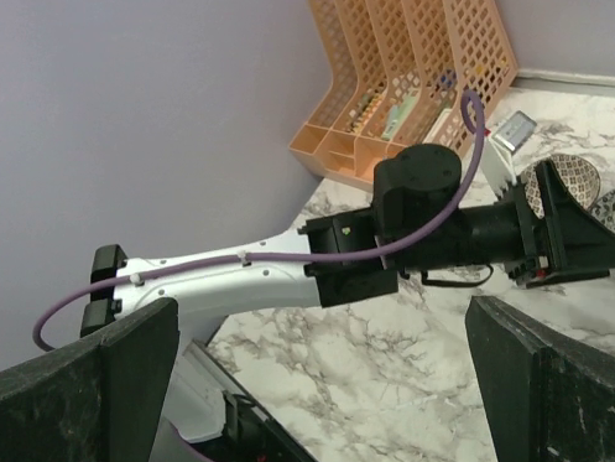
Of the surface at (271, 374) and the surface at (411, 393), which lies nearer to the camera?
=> The surface at (411, 393).
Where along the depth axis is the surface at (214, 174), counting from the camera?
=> Around 0.921 m.
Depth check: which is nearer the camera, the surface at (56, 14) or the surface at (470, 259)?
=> The surface at (470, 259).
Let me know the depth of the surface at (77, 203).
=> Around 0.793 m.
